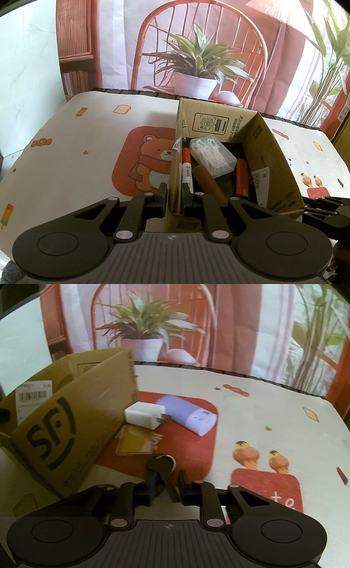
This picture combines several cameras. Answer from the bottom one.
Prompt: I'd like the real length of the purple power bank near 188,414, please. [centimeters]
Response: 9.2cm

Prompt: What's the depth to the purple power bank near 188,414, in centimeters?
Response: 22.0cm

